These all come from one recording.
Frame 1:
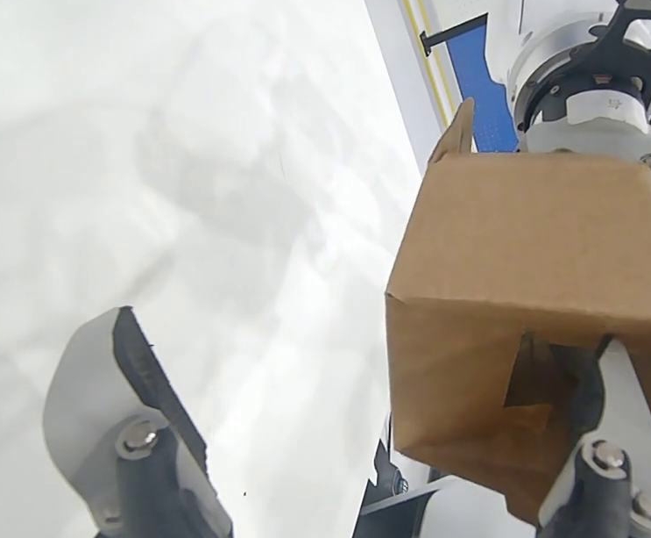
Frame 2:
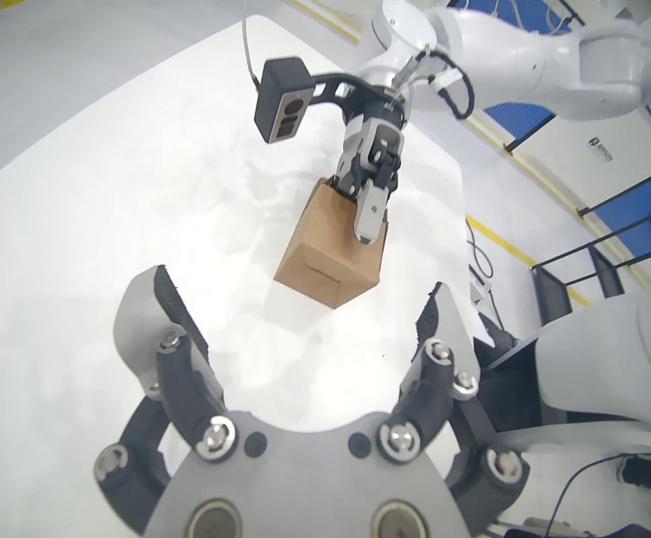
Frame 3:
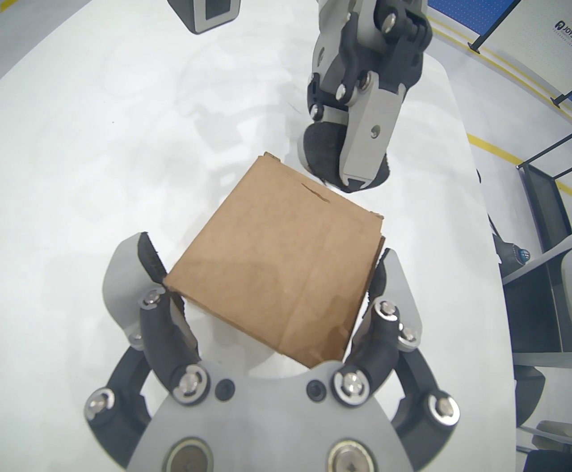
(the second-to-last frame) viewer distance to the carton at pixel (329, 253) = 21.4 centimetres
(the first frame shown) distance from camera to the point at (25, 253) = 20.8 centimetres
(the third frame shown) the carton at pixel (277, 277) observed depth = 9.2 centimetres
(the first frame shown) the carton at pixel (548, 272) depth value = 10.3 centimetres
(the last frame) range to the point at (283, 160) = 22.1 centimetres
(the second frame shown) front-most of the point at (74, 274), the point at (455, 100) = the point at (74, 274)
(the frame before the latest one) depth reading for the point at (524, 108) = 228.3 centimetres
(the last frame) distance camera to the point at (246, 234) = 9.6 centimetres
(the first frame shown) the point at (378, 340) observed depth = 50.3 centimetres
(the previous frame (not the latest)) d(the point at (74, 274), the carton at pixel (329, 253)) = 21.3 centimetres
